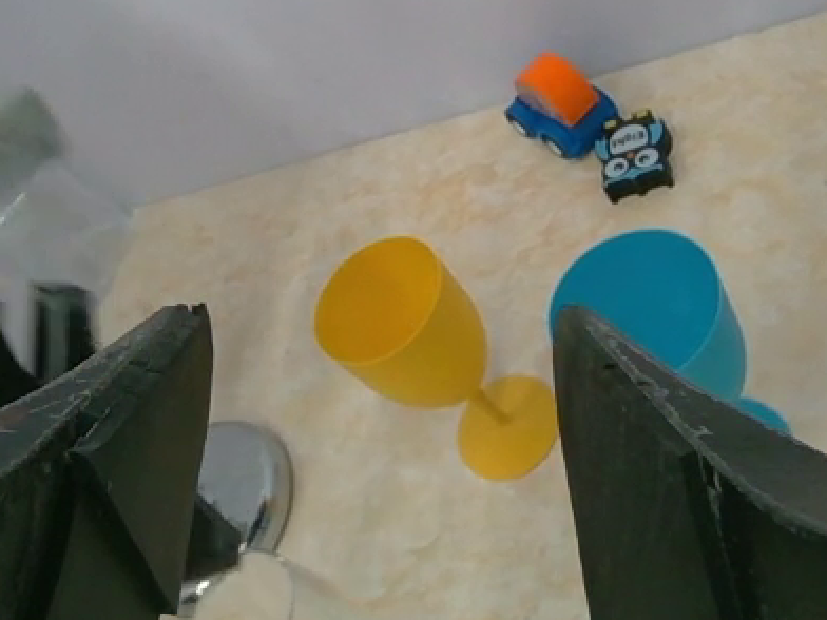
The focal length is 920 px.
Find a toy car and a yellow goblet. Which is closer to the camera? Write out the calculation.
Toy car: pixel (564, 108), depth ≈ 69.2 cm
Yellow goblet: pixel (427, 351), depth ≈ 48.4 cm
Depths: 48.4 < 69.2
Answer: yellow goblet
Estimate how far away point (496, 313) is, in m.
0.673
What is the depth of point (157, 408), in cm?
11.5
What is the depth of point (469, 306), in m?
0.514
